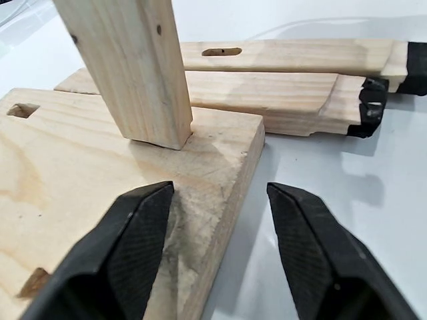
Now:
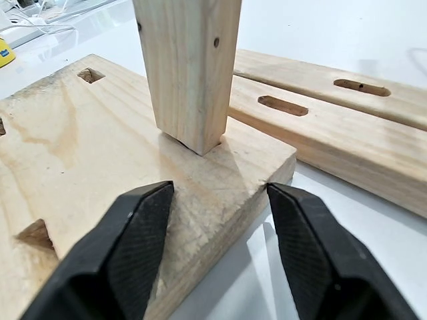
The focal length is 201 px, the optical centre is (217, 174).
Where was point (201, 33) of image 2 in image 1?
moved
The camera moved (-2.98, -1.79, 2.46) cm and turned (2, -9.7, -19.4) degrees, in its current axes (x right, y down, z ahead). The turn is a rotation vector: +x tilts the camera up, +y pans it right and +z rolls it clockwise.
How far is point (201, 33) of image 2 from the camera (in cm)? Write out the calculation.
Match in image 1: it moved, so can't triangulate
Depth: about 7.3 cm
